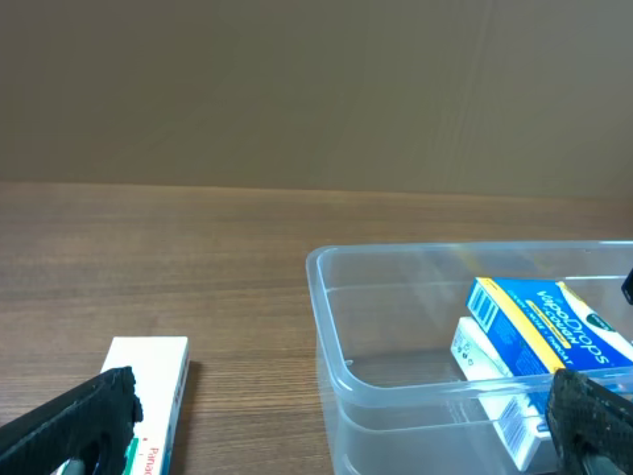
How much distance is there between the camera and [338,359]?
207 millimetres

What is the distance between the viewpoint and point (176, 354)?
30.1 centimetres

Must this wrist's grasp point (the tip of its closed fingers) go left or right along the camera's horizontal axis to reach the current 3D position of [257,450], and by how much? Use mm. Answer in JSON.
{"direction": "left", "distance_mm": 42}

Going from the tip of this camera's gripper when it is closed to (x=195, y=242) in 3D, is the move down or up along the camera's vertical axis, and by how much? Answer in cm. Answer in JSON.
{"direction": "up", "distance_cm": 2.9}

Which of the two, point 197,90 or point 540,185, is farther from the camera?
point 540,185

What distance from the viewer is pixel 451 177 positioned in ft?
2.063

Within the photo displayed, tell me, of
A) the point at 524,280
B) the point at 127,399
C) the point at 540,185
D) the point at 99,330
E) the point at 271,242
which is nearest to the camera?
the point at 127,399

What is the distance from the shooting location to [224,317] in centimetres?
37.7

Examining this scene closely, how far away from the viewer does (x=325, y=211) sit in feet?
1.857

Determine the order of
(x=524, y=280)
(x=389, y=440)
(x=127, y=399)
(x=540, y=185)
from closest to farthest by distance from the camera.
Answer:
(x=127, y=399) < (x=389, y=440) < (x=524, y=280) < (x=540, y=185)

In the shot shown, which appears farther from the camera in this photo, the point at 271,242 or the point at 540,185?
the point at 540,185

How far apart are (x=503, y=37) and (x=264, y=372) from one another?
49.5cm

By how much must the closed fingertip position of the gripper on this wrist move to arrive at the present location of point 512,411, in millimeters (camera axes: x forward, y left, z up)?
(116, -94, -55)

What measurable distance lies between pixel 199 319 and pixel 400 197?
14.01 inches

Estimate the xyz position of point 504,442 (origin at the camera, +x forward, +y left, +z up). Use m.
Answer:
(0.228, -0.104, -0.113)

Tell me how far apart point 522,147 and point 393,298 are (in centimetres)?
42.2

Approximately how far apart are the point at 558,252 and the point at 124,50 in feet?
1.677

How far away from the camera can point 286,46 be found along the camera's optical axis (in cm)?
52.2

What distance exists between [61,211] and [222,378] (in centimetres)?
33.7

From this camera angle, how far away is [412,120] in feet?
1.898

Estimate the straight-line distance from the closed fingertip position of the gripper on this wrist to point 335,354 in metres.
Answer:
0.117

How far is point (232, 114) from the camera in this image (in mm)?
561

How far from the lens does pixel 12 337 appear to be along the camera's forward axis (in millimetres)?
344

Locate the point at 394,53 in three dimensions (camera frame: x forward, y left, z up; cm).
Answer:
(53.2, -9.9, 23.2)

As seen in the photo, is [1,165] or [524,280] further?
[1,165]

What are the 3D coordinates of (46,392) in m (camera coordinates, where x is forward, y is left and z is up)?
(0.302, 0.183, -0.105)

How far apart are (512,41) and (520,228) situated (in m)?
0.243
